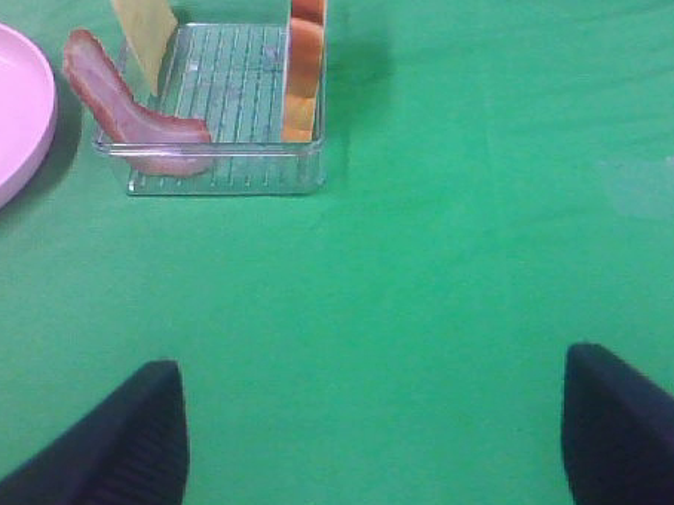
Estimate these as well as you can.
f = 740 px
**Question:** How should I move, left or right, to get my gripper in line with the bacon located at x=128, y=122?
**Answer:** Left

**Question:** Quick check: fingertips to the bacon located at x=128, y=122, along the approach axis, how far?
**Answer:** About 339 mm

